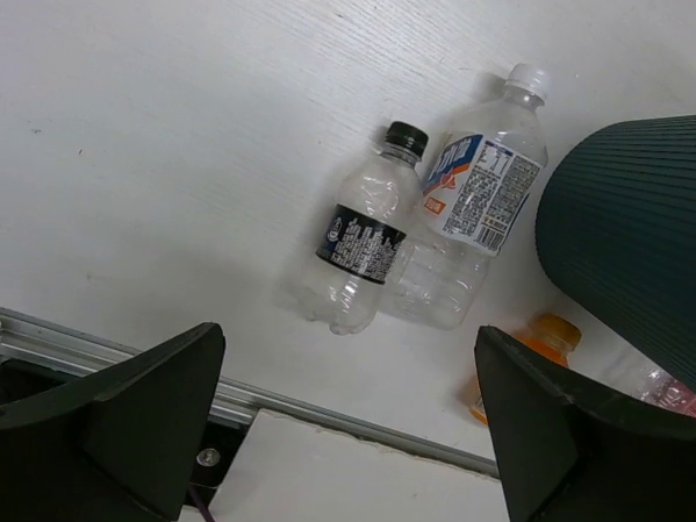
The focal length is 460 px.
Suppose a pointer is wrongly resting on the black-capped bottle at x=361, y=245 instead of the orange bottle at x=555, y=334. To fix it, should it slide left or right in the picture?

Right

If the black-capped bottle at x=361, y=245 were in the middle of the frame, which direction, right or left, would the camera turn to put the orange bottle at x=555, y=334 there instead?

Right

